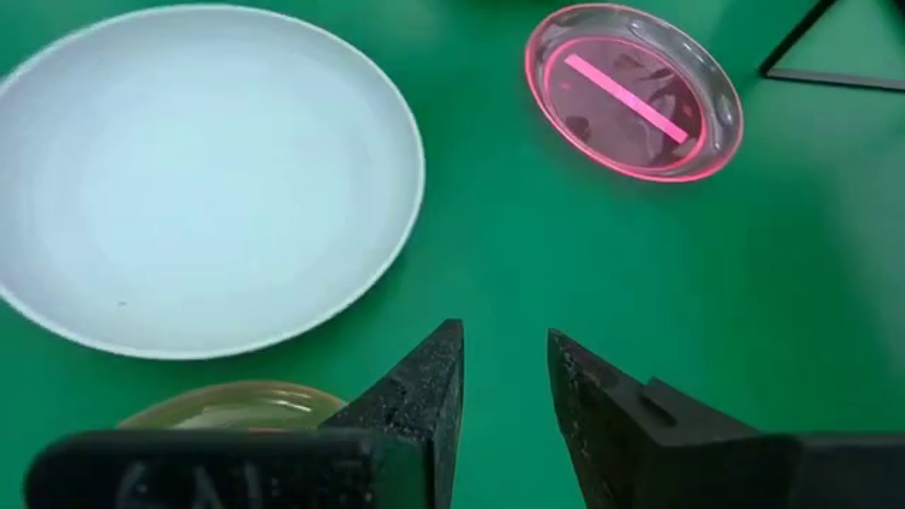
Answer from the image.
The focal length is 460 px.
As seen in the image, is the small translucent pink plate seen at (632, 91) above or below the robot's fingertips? The small translucent pink plate seen at (632, 91) appears above the robot's fingertips in the image.
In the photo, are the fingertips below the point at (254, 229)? Yes.
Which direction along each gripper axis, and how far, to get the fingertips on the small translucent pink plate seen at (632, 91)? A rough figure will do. The move is 113 millimetres right, 52 millimetres up and 244 millimetres forward.
